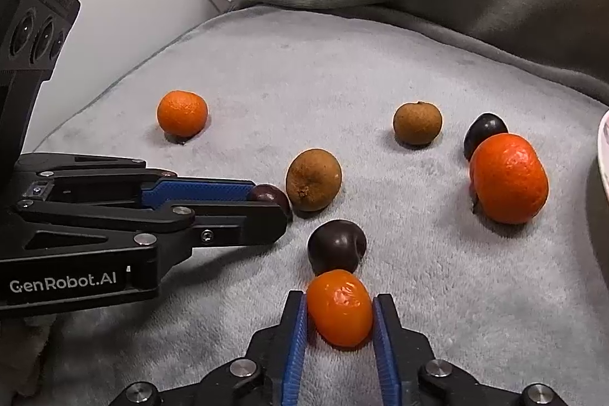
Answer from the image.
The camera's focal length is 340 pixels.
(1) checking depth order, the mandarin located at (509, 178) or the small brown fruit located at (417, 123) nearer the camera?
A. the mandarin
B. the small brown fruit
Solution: A
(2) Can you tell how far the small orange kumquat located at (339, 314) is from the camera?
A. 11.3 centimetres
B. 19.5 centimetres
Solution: A
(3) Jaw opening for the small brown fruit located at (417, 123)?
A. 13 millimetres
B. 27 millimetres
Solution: B
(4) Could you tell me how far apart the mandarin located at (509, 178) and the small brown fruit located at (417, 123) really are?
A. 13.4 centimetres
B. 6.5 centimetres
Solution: B
